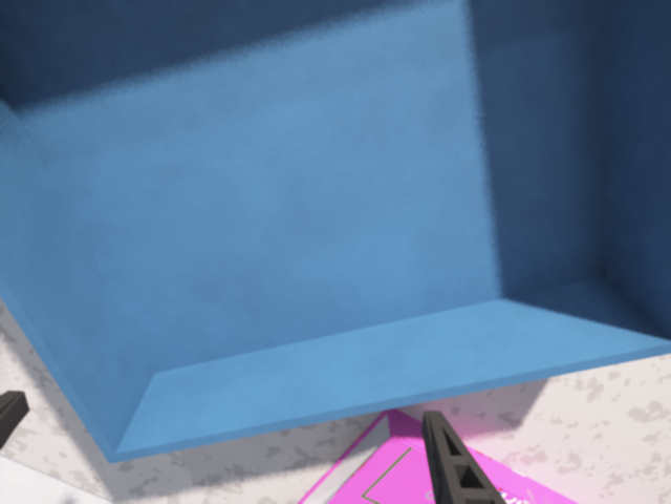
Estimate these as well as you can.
From this vantage point, how far off is the tray located at (328, 204), in cm? A rough figure will do.
18 cm
is the spot at (581, 314) nearer to camera compared to the spot at (659, 210)
True or false?
false
does the spot at (666, 255) sit closer to the lens than the spot at (650, 473) does
True or false?
true
Estimate how far from the lens the spot at (265, 47) is. Measure in cm. A rough figure will do.
15 cm
Please tell me the depth of the spot at (641, 323) as seen from the camera. Measure in cm. A rough figure will do.
16 cm
how far away is the spot at (405, 80) from the camera in this shot
Measure in cm. A rough figure will do.
16 cm
